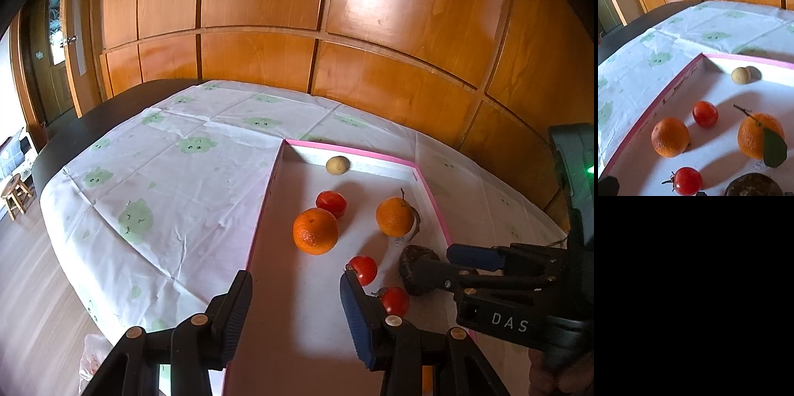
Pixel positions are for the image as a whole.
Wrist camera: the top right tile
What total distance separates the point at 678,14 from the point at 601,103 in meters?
0.391

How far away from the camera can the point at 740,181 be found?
0.426ft

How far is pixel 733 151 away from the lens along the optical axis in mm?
178

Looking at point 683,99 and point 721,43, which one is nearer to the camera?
point 683,99

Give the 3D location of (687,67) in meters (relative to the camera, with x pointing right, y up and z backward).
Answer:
(-0.013, 0.043, -0.264)

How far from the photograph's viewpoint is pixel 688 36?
0.417 m

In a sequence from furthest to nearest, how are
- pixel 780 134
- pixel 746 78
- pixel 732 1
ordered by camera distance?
pixel 732 1 > pixel 746 78 > pixel 780 134

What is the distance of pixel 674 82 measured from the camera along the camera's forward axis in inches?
9.87

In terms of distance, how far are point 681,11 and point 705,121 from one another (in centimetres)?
53.5

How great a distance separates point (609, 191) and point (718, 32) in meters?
0.352

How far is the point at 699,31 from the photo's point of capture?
0.422 meters

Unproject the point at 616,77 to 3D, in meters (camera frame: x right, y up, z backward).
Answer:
(-0.184, 0.055, -0.412)

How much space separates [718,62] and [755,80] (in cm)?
6.0

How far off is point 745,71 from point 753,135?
0.106 meters

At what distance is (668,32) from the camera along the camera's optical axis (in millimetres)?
491

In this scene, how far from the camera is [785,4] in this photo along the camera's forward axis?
1.390ft

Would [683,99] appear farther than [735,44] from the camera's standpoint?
No

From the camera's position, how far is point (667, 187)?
17.4cm

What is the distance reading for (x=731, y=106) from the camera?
22.0cm

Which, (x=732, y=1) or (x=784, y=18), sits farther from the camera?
(x=732, y=1)

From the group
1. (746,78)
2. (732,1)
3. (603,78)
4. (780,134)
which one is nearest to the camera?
(780,134)

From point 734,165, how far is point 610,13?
4.125m

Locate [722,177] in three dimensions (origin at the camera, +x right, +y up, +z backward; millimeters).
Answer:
(22, -72, -162)
